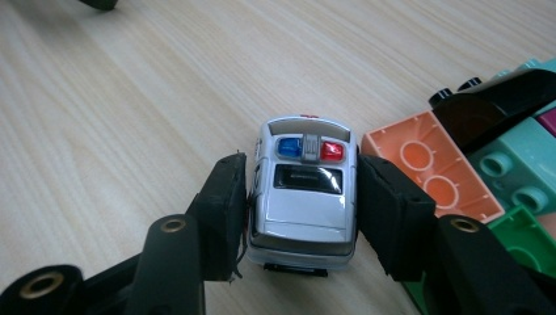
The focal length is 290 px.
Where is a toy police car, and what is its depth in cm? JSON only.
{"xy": [302, 190], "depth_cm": 7.9}
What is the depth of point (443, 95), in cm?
11.6
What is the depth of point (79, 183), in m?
0.124
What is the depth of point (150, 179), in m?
0.126
